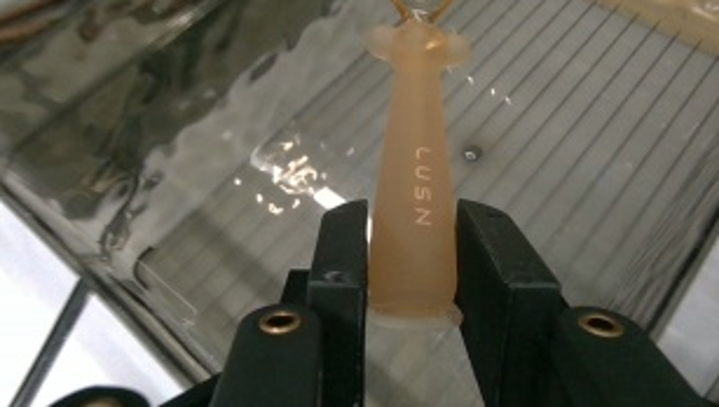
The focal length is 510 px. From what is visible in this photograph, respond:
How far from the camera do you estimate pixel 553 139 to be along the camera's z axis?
0.704ft

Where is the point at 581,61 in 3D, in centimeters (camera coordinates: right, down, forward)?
(10.2, -6.5, 23.4)

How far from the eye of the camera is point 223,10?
17.0cm

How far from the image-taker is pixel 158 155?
0.594 ft

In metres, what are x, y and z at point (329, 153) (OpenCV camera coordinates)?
(-0.013, -0.022, 0.220)

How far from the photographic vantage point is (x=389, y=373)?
0.571ft

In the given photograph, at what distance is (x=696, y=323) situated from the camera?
0.577 ft

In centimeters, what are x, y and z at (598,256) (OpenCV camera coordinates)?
(8.8, 2.0, 18.8)

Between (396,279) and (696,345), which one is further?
(696,345)

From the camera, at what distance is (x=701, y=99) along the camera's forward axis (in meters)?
0.217

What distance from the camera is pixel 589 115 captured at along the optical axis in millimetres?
219

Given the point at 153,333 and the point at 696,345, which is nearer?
the point at 153,333

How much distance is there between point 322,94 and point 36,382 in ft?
0.530

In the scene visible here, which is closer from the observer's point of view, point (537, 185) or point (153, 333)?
point (153, 333)

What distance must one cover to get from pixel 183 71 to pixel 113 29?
0.031m

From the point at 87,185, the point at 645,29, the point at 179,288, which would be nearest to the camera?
the point at 87,185

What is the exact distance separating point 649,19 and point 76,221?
0.262m

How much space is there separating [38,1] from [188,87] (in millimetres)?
168

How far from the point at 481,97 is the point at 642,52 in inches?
3.14

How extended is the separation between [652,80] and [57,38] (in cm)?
23.6

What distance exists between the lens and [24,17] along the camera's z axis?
0.273m

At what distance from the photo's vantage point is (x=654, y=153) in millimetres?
207

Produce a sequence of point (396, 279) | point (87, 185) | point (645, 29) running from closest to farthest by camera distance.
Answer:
1. point (396, 279)
2. point (87, 185)
3. point (645, 29)
